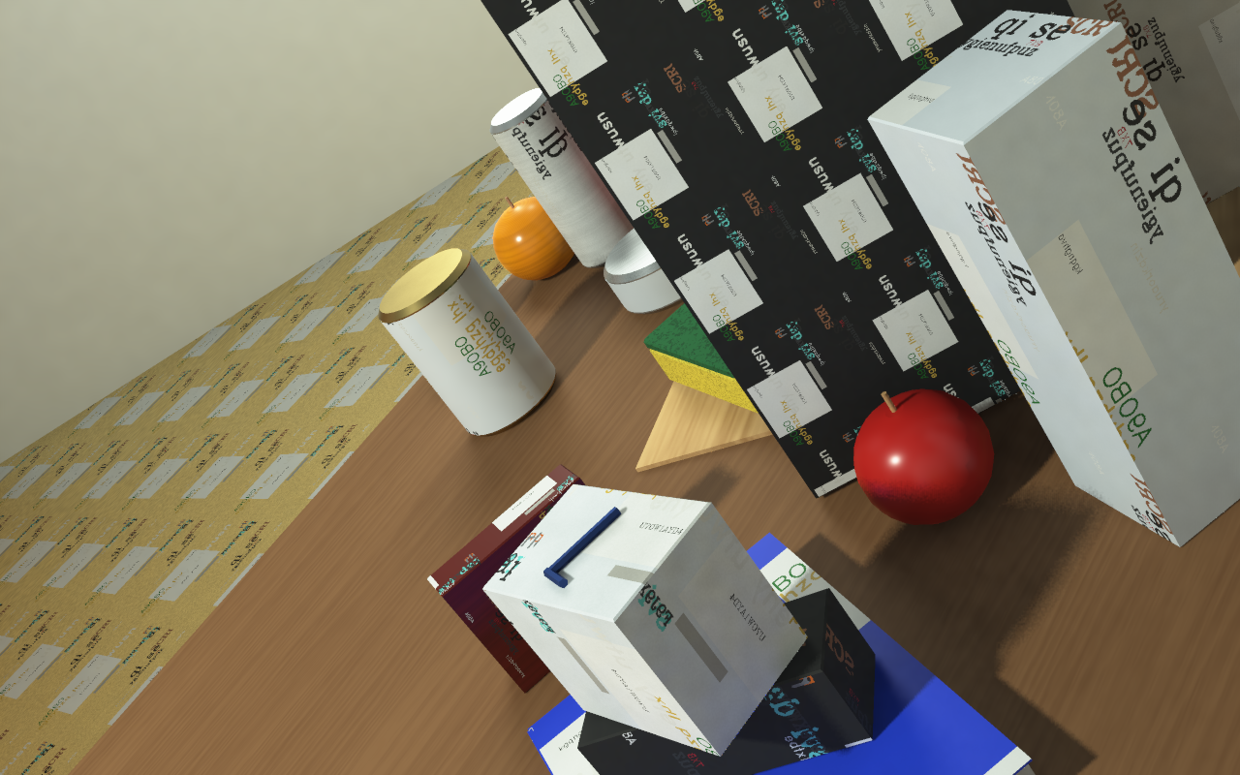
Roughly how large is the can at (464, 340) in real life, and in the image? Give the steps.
Real span ≈ 12.5 cm
Edge pixels: (411, 269), (524, 419)
Apparent span = √((524 − 411)² + (419 − 269)²) = 188 px
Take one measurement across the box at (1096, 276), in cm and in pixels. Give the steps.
Real span ≈ 9.5 cm
Edge pixels: (991, 336), (1208, 213)
Apparent span = √((1208 − 991)² + (336 − 213)²) = 249 px
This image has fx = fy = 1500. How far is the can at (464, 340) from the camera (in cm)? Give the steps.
Depth = focal length × real span / apparent span = 1500 × 12.5 / 188 = 99.7 cm
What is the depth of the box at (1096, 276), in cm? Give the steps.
Depth = focal length × real span / apparent span = 1500 × 9.5 / 249 = 57.2 cm
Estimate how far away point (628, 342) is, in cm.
100.1
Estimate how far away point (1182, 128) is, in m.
0.720
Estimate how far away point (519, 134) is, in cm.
107.2
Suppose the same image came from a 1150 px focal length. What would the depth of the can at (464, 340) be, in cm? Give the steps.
Depth = focal length × real span / apparent span = 1150 × 12.5 / 188 = 76.5 cm
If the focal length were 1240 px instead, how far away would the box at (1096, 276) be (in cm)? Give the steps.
Depth = focal length × real span / apparent span = 1240 × 9.5 / 249 = 47.3 cm
